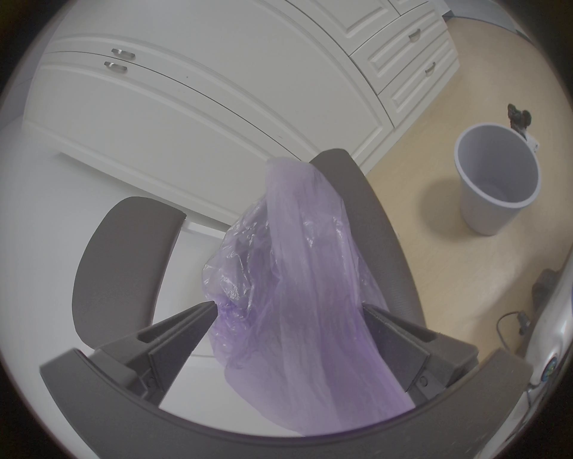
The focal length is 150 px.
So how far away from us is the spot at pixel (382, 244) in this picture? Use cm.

12.8

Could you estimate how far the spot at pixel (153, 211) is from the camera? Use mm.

320

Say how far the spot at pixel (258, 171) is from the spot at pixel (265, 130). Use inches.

5.8

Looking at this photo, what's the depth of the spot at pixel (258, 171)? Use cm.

53.7

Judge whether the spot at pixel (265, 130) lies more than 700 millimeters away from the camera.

nope

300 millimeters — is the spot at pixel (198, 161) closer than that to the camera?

nope

